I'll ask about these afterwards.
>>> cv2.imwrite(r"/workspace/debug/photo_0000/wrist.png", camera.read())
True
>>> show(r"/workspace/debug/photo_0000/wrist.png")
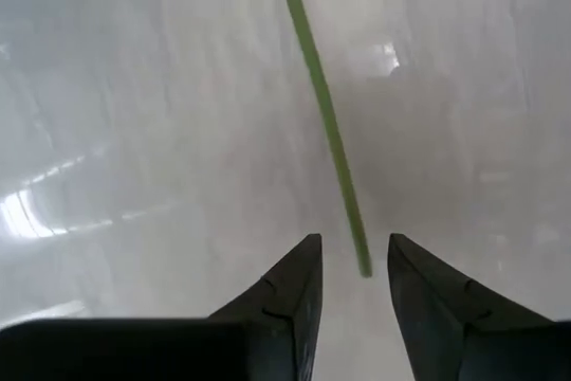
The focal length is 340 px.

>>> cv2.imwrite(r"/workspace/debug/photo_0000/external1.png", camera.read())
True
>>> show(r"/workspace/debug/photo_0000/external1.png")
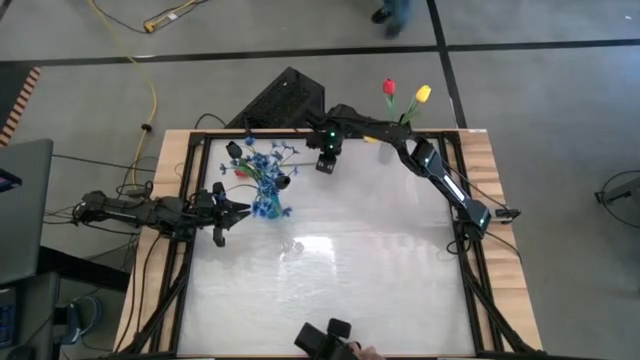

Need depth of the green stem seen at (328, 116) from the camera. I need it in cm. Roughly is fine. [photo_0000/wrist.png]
I'd say 12 cm.
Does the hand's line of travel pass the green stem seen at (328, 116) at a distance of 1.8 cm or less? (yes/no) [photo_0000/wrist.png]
No.
